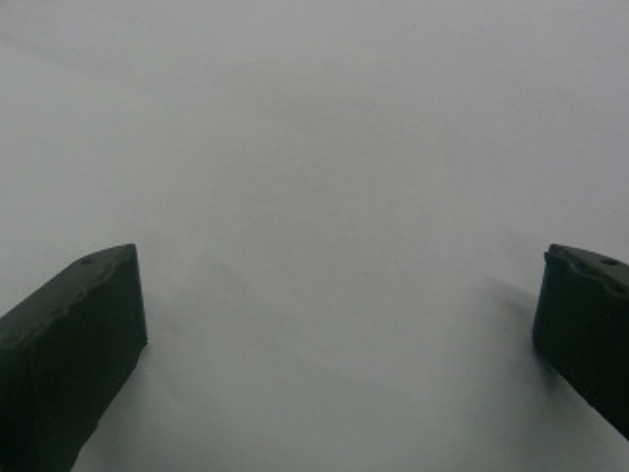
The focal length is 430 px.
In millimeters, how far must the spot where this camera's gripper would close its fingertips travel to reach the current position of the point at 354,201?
19

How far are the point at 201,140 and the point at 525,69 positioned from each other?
106mm

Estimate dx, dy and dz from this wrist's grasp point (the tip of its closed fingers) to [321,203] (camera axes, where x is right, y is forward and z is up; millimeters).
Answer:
(-3, 4, 17)

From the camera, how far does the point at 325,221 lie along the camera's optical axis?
0.375 feet

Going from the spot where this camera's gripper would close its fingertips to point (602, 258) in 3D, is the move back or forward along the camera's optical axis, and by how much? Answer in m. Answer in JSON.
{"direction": "back", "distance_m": 0.032}

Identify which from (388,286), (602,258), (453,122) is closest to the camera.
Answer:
(602,258)

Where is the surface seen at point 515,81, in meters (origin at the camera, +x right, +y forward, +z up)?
(0.064, 0.138, 0.049)

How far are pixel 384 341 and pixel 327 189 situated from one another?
44mm

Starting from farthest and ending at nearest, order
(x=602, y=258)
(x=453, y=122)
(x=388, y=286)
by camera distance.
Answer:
1. (x=453, y=122)
2. (x=388, y=286)
3. (x=602, y=258)

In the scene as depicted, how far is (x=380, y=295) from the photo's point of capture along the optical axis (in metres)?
0.106

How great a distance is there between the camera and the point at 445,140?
0.127m

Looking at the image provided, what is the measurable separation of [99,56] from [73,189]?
0.053m

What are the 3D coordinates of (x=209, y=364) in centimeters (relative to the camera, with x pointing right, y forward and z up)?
(-2.4, 9.7, -3.0)

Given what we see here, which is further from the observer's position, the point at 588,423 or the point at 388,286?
the point at 388,286

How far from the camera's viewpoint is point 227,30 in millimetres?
147

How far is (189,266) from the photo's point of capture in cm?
10.8

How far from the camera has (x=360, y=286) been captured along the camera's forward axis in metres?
0.107

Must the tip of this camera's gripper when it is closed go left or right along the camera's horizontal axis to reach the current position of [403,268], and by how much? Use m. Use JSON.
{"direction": "right", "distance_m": 0.018}

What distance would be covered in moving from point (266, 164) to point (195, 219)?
0.084ft

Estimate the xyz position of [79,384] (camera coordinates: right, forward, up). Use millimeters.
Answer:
(-38, 66, -24)

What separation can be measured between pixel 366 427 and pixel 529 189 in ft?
0.255

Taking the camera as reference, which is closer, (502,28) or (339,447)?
(339,447)

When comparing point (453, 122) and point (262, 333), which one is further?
point (453, 122)

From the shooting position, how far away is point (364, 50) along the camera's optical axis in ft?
0.470

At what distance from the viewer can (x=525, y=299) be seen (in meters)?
0.106

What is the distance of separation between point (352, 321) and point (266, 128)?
63 mm

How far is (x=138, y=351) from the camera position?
0.096 meters
